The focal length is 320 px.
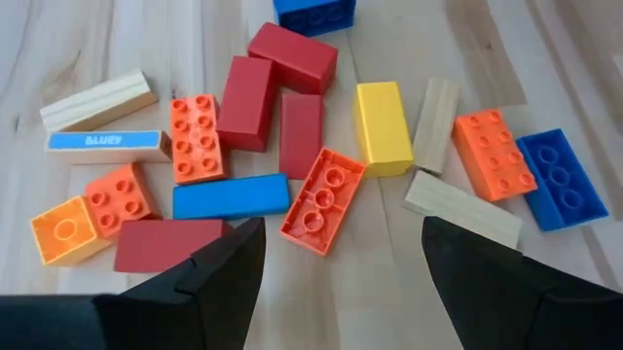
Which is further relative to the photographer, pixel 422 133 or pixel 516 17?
pixel 516 17

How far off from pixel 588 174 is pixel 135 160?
32.9 centimetres

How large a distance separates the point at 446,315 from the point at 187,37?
0.949ft

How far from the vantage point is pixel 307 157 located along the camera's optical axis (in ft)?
0.73

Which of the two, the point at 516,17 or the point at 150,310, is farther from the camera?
the point at 516,17

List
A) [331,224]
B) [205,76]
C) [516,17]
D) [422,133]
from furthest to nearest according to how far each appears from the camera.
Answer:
[516,17]
[205,76]
[422,133]
[331,224]

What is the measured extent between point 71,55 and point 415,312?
0.33m

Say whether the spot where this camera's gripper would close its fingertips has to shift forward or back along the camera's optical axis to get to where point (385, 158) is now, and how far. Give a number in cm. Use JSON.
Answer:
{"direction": "forward", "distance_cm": 9.1}

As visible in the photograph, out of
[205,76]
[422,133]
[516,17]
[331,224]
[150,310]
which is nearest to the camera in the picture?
[150,310]

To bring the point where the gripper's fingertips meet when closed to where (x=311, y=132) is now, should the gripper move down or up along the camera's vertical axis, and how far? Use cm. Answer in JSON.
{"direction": "up", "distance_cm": 5.1}

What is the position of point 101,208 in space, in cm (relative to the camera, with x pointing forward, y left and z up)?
(19.6, 13.4, -1.9)

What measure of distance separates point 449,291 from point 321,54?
0.18 metres

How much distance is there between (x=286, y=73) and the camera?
230 mm

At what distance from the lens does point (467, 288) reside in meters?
0.08

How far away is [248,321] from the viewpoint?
0.292ft

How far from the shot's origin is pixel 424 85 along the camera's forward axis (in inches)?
9.97

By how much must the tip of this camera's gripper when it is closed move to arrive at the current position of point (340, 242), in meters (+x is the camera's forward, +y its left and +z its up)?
(0.102, -0.007, -0.025)

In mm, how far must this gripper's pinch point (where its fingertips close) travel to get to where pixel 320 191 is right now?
92

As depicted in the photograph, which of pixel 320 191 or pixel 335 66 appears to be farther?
pixel 335 66

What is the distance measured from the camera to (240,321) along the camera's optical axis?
0.08m

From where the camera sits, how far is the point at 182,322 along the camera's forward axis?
0.05 metres

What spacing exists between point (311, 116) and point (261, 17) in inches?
4.70

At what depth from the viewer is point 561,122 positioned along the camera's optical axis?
0.24 meters

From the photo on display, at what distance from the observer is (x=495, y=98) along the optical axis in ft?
0.82

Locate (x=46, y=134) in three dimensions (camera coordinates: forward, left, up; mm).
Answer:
(234, 202, 32)

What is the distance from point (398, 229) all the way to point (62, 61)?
29.7cm

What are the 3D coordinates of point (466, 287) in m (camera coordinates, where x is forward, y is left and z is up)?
(0.081, -0.039, -0.028)
